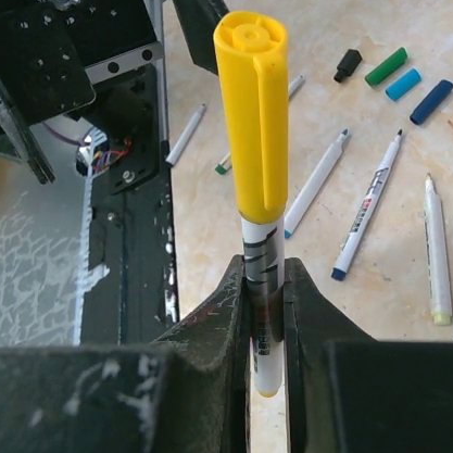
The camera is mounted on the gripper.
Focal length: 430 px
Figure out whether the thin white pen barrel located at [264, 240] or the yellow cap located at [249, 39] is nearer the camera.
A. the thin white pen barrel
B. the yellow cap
B.
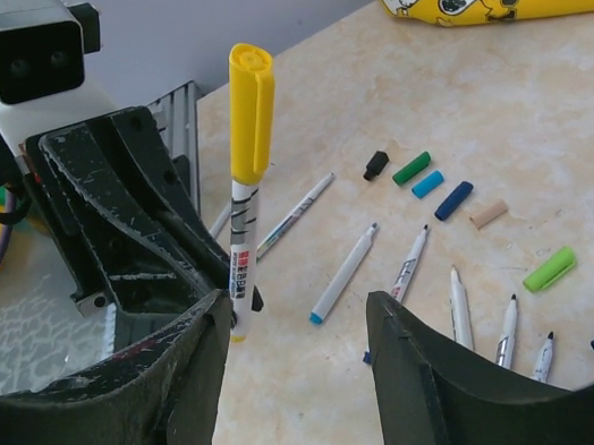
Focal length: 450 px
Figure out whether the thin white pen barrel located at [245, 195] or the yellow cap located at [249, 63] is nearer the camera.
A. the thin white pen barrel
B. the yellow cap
B.
